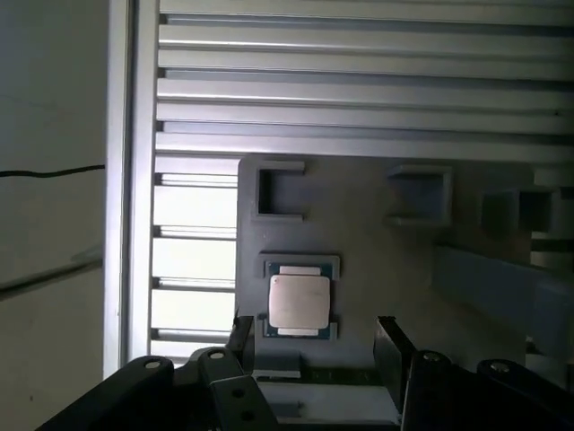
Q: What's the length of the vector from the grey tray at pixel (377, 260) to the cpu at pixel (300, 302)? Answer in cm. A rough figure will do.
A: Roughly 6 centimetres in a straight line.
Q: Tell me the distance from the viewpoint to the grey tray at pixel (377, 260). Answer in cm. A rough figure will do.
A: Approximately 26 centimetres.
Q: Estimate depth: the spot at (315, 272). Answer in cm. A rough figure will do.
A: About 25 centimetres.
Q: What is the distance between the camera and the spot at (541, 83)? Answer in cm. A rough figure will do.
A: Around 26 centimetres.
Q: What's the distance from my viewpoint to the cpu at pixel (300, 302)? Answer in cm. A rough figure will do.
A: 25 centimetres from the camera.
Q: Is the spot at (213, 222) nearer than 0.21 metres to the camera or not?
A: no
